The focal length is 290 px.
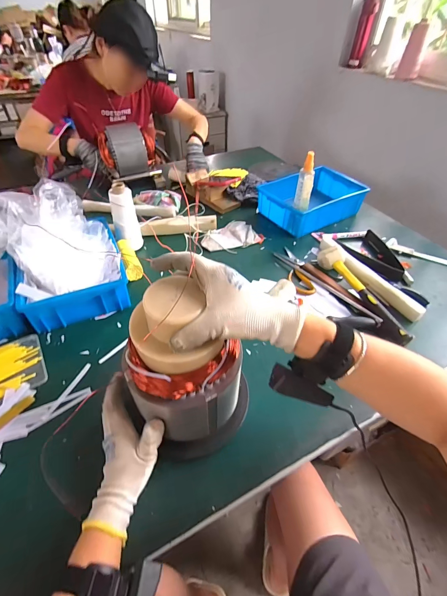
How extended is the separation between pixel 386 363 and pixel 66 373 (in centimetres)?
50.8

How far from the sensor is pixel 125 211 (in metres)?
0.73

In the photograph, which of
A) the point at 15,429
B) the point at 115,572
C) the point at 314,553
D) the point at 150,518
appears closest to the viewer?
the point at 115,572

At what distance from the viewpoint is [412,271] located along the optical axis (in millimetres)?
754

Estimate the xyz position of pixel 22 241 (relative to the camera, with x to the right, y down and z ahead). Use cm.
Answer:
(-40.1, -11.4, 58.1)

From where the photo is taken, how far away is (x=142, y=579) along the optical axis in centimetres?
31.8

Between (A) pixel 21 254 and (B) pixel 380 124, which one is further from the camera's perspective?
(B) pixel 380 124

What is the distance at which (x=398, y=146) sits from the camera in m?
1.37

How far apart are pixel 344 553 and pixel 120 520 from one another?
0.41m

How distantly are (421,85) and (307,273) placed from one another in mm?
1078

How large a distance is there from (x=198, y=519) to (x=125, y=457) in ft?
0.43

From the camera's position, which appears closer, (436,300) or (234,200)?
(436,300)

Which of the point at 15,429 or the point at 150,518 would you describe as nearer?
the point at 150,518

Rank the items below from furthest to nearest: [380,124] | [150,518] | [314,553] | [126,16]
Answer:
[380,124] > [126,16] > [314,553] > [150,518]

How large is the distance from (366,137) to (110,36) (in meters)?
1.20

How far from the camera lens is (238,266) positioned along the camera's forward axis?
773 millimetres

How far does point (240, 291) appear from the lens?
300 millimetres

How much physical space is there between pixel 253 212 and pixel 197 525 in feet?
2.76

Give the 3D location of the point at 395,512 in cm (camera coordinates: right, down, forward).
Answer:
(59.3, 74.0, 100.3)

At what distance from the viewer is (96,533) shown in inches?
12.98

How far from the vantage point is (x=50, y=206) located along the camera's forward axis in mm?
545

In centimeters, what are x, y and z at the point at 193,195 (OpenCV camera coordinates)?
(-10.5, -36.3, 103.0)

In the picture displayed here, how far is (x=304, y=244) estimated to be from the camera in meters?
0.84
